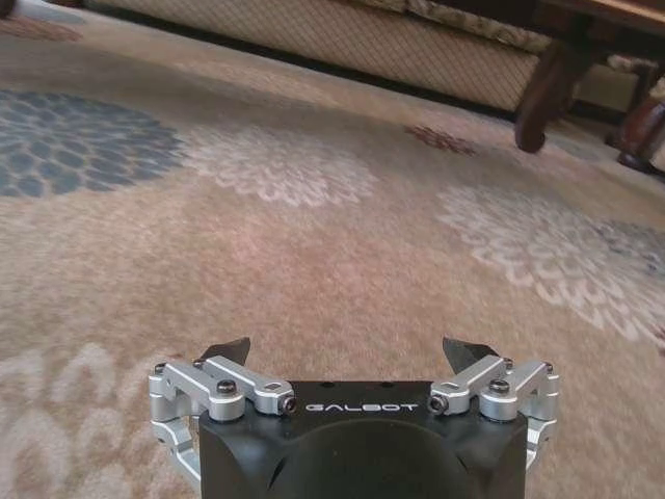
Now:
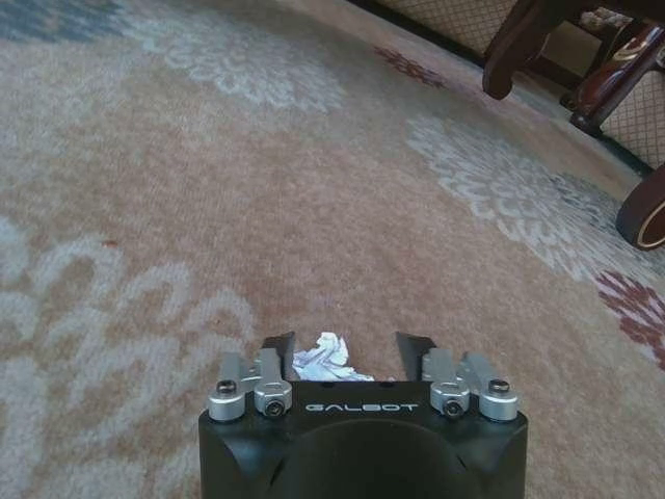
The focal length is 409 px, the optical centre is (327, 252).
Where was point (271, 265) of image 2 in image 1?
[312, 361]
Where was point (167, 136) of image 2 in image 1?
[220, 251]
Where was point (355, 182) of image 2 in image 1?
[388, 268]
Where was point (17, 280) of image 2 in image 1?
[107, 397]
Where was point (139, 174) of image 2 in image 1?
[198, 290]
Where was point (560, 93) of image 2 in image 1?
[604, 132]
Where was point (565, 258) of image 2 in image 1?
[617, 316]
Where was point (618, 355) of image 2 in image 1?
out of view
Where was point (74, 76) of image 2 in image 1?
[145, 211]
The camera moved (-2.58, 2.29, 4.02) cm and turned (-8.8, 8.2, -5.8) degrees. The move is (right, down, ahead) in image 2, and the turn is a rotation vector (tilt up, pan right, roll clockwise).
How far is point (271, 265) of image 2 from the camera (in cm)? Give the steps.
In image 1: (312, 361)
Lens distortion: small
With the camera's turn undone = (312, 361) rotated by (8.8, -8.2, 5.8) degrees = (246, 292)
Disparity in y = 292 - 265 = 27 px
Pixels from centre = 292 - 252 = 40 px
Depth = (focal length * move down - pixels from centre * move ahead) / disparity = (409 * 2.29 - 40 * 4.02) / 27 = (936.61 - 160.8) / 27 = 775.81 / 27 = 28.7 cm
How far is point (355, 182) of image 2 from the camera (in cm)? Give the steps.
In image 1: (388, 268)
Lens distortion: small
With the camera's turn undone = (388, 268) rotated by (8.8, -8.2, 5.8) degrees = (330, 208)
Disparity in y = 208 - 182 = 26 px
Pixels from centre = 208 - 252 = -44 px
Depth = (focal length * move down - pixels from centre * move ahead) / disparity = (409 * 2.29 - (-44) * 4.02) / 26 = (936.61 - (-176.88)) / 26 = 1113.49 / 26 = 42.8 cm
